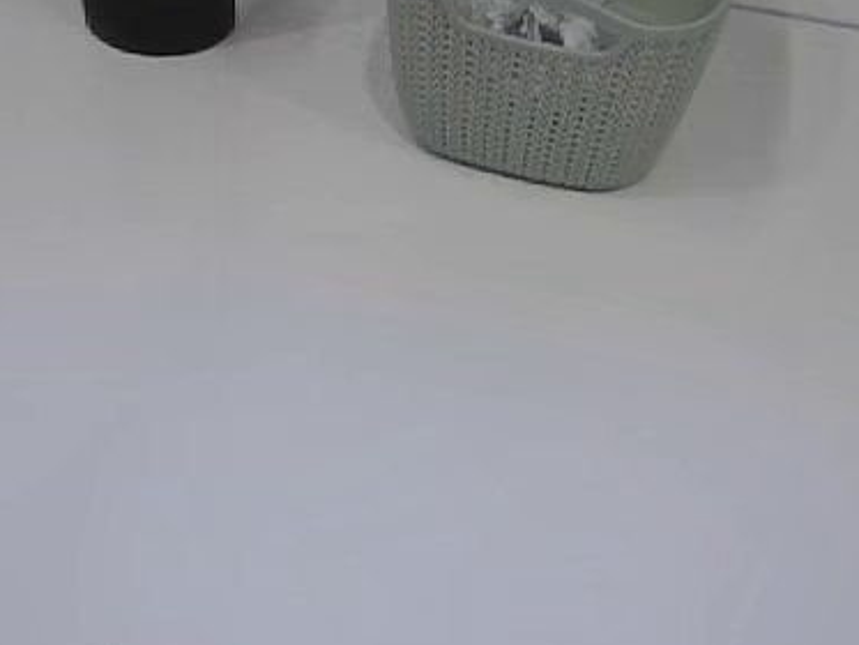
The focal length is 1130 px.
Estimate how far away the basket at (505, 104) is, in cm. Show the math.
Physical span ~ 13.5 cm
Edges: (397, 85), (694, 85)
Apparent span = 694 - 397 = 297 px
Distance from the camera = focal length * physical span / apparent span = 1130 * 13.5 / 297 = 51.4 cm
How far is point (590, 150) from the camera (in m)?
0.52
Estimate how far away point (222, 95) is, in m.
0.56
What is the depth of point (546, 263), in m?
0.51
